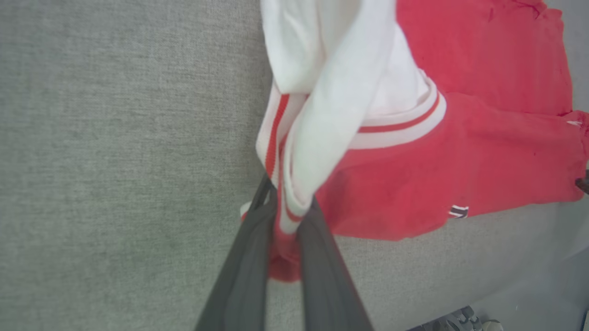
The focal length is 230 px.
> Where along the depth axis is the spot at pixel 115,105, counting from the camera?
~4.3 inches
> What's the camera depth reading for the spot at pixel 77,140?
~4.1 inches
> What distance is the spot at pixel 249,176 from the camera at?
~5.2 inches
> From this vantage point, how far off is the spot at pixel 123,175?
~4.3 inches
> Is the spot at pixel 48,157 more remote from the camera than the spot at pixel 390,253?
Nope
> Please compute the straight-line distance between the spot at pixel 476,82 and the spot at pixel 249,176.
~8.3 inches
